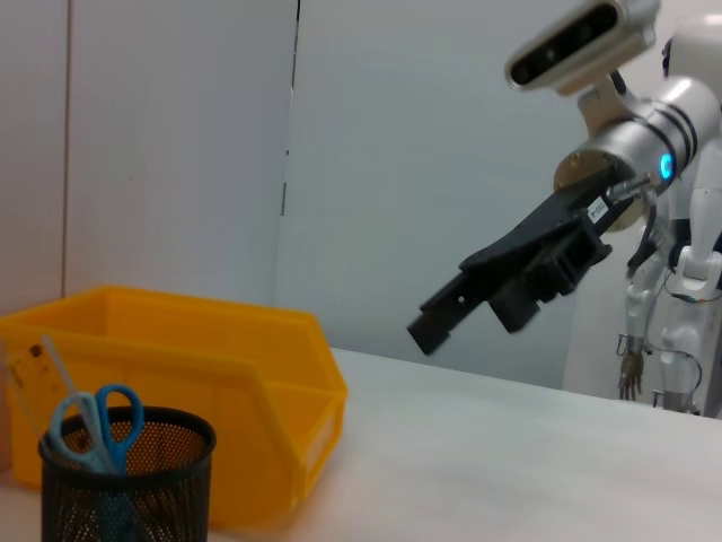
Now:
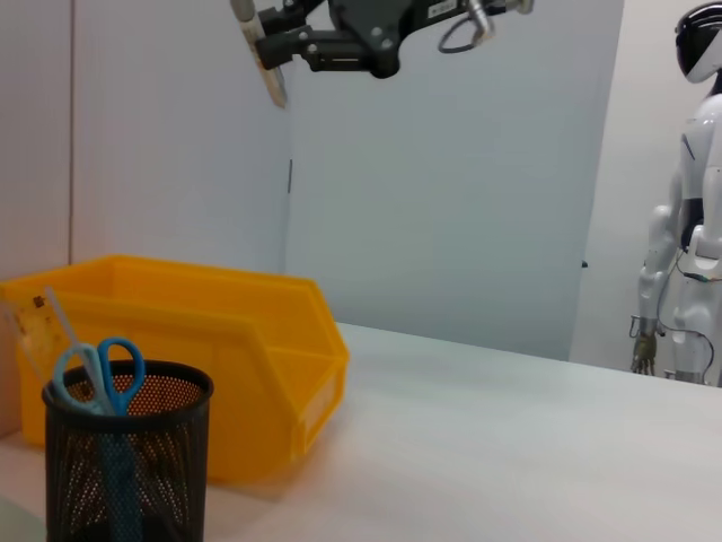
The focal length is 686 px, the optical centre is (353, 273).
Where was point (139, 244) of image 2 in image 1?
[133, 274]
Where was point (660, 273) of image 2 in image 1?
[647, 292]
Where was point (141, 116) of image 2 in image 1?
[137, 145]
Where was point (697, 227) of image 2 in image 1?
[685, 248]
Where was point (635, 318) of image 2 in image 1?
[622, 337]
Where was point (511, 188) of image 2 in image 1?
[506, 214]
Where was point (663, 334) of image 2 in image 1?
[650, 353]
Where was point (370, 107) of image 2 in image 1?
[366, 132]
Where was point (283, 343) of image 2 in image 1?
[281, 378]
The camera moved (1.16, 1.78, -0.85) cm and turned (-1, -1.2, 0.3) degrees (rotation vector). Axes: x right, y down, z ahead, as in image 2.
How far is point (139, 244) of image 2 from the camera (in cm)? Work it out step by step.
In image 1: (133, 274)
Lens distortion: small
Corrected for the turn = (133, 274) rotated by (1, 1.2, -0.3) degrees = (149, 263)
Disparity in y = 263 - 244 = 19 px
Pixels from centre = 263 - 273 = -10 px
Depth = (focal length * move down - pixels from centre * move ahead) / disparity = (686 * 1.78 - (-10) * (-0.85)) / 19 = (1221.08 - 8.5) / 19 = 1212.58 / 19 = 63.8 cm
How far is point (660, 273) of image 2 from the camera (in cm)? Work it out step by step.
In image 1: (647, 292)
Lens distortion: small
Corrected for the turn = (647, 292) rotated by (1, 1.2, -0.3) degrees = (664, 279)
Disparity in y = 279 - 273 = 6 px, too small to triangulate
Estimated depth ≈ 218.1 cm
